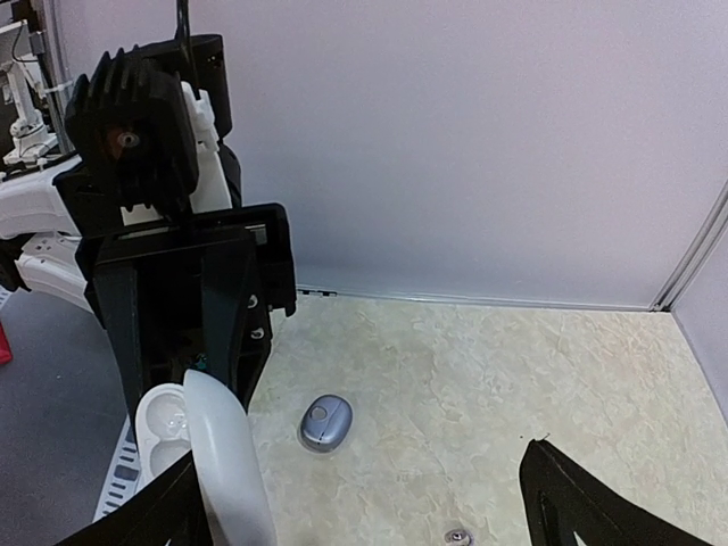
- i need the depth for pixel (x=598, y=33)
Report lengths in cm. Answer in JSON.
- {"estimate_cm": 33.3}
- I want to know how far pixel (x=612, y=265) is from the camera. Report lengths in cm. Answer in JSON.
- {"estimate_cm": 56.2}
- Need depth of pixel (x=232, y=488) from the camera. Report lengths in cm. Answer in JSON.
- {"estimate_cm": 8.1}
- Give an estimate of the distance between pixel (x=612, y=265) and pixel (x=596, y=375). Report lengths in cm. Answer in JSON.
- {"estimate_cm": 20.8}
- Looking at this photo, what's the depth of pixel (x=596, y=375)? Report lengths in cm. Answer in JSON.
- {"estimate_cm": 46.0}
- Tell me the distance between pixel (x=363, y=116) and pixel (x=604, y=107). Report lengths in cm. Answer in JSON.
- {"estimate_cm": 30.5}
- From the camera, how far is pixel (x=461, y=420)? Report lengths in cm. Answer in JSON.
- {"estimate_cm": 41.0}
